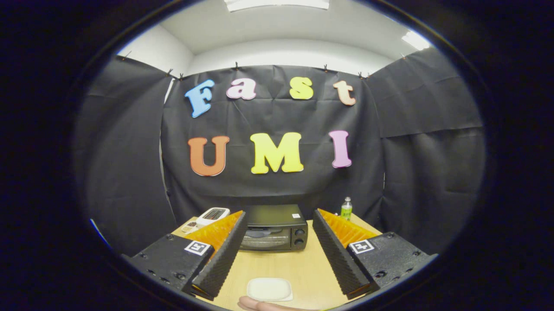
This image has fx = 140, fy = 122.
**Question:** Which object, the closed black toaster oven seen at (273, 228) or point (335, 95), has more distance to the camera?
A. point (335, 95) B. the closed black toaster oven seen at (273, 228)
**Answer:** A

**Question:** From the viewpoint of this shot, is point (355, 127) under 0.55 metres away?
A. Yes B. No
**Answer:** B

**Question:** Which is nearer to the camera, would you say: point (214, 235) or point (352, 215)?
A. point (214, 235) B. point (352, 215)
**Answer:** A

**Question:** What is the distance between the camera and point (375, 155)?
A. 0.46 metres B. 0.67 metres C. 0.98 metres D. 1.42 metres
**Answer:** C

